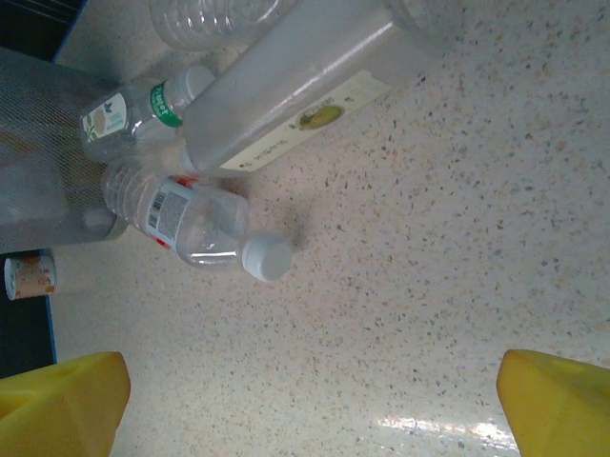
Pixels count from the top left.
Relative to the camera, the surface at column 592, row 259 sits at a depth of sixteen centimetres.
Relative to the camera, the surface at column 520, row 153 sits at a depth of eighteen centimetres.
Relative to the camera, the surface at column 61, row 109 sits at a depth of thirty-eight centimetres.
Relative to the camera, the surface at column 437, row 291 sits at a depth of twenty-one centimetres.
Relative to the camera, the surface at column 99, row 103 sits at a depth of thirty-five centimetres.
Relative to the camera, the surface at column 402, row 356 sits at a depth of twenty-two centimetres.
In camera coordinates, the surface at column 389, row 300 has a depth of twenty-three centimetres.
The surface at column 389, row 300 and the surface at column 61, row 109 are thirty-seven centimetres apart.
